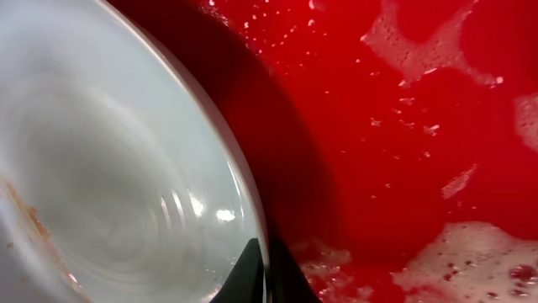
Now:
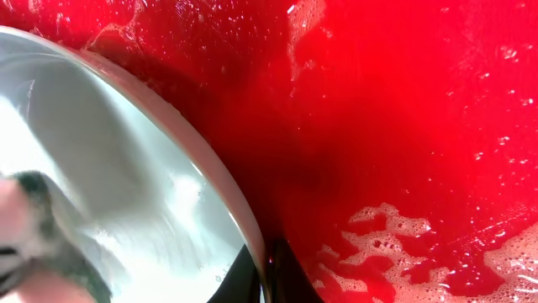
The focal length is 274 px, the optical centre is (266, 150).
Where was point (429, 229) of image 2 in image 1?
[349, 258]
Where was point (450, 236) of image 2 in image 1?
[366, 262]
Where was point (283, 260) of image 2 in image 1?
on the gripper
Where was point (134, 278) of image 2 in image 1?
out of view
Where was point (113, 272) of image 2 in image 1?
out of view
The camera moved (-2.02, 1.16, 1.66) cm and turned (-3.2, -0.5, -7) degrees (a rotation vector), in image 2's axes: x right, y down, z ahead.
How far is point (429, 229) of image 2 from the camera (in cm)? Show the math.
In image 1: (349, 258)
Lens distortion: small
With the camera's turn undone = (349, 258) rotated by (3.2, 0.5, 7) degrees = (337, 250)
Disparity in x = 337 - 429 = -92 px
Pixels from centre = 337 - 266 = 71 px
Depth = (focal length * move right - pixels from centre * move ahead) / disparity = (274 * (-2.02) - 71 * 1.66) / (-92) = (-553.48 - 117.86) / (-92) = -671.34 / (-92) = 7.3 cm
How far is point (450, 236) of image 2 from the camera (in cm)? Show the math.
In image 1: (366, 262)
Lens distortion: small
With the camera's turn undone = (366, 262) rotated by (3.2, 0.5, 7) degrees = (353, 256)
Disparity in x = 353 - 450 = -97 px
Pixels from centre = 353 - 266 = 87 px
Depth = (focal length * move right - pixels from centre * move ahead) / disparity = (274 * (-2.02) - 87 * 1.66) / (-97) = (-553.48 - 144.42) / (-97) = -697.9 / (-97) = 7.2 cm
